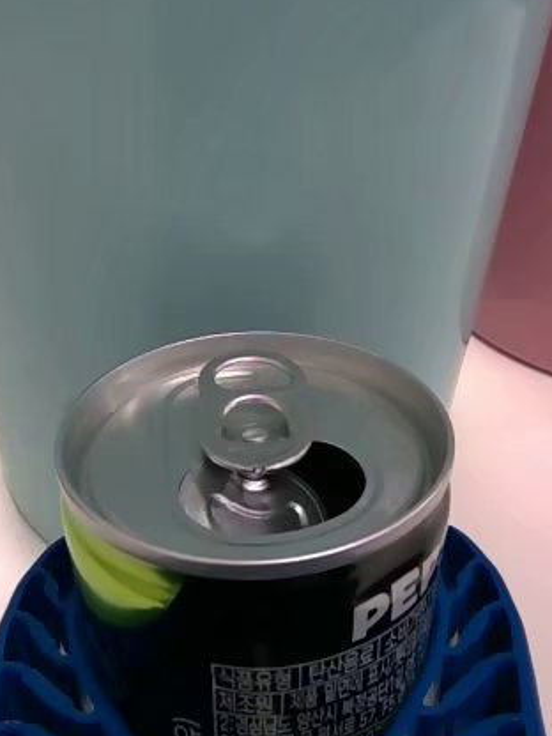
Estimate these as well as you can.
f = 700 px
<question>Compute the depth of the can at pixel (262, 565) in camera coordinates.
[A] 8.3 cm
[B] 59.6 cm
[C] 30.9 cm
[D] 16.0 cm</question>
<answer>[A] 8.3 cm</answer>
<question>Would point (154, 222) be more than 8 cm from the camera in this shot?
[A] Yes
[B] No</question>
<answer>[A] Yes</answer>
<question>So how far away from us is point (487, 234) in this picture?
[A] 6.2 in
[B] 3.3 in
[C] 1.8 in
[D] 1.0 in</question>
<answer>[A] 6.2 in</answer>
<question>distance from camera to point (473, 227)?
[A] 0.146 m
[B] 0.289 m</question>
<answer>[A] 0.146 m</answer>
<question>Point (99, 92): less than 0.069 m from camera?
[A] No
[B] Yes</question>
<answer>[A] No</answer>
